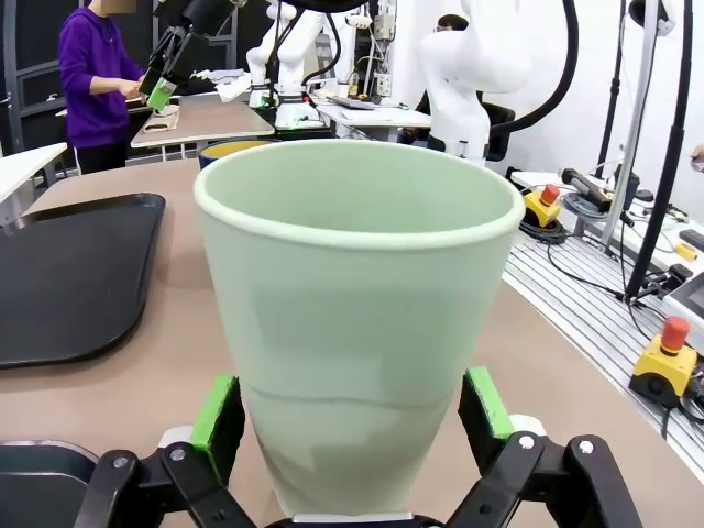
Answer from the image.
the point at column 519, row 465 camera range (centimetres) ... 8
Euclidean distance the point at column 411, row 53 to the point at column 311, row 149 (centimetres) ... 445
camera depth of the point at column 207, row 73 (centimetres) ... 354
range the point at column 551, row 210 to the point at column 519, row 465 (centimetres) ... 87
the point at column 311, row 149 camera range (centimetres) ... 12
